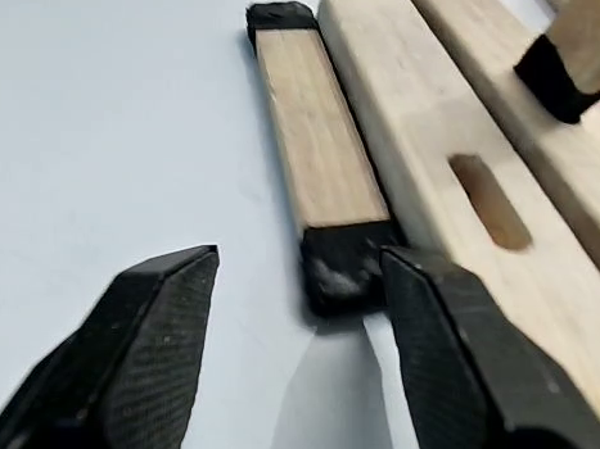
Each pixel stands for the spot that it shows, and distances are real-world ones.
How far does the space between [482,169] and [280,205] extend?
0.189ft

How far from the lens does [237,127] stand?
0.134 metres

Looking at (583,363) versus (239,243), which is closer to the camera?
(583,363)

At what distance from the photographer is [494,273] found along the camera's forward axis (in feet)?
0.291

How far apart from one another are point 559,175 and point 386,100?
0.052m

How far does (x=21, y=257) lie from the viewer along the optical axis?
0.336 ft

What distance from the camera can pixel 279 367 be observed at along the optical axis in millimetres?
90

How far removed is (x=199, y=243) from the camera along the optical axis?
0.349ft

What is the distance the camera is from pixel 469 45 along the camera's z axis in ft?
0.449

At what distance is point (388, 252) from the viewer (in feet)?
0.315

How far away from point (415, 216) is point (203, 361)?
0.064 metres

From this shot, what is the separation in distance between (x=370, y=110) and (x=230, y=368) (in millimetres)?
85

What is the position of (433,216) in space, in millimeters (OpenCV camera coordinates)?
(33, -2, 97)

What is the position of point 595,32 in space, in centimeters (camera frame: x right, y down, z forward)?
(7.7, -5.0, 10.2)

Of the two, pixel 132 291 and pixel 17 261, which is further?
pixel 17 261

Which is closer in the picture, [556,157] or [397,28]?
[556,157]

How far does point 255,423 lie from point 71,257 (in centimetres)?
6.4

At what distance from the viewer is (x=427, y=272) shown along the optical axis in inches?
2.82

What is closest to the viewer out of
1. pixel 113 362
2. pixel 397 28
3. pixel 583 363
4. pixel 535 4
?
pixel 113 362

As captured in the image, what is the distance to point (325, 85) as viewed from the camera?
0.448 feet

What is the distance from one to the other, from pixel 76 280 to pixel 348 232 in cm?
7.2

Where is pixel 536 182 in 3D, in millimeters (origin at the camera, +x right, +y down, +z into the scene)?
(64, -11, 107)

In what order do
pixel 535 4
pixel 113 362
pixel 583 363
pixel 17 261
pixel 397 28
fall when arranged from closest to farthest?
pixel 113 362, pixel 583 363, pixel 17 261, pixel 397 28, pixel 535 4
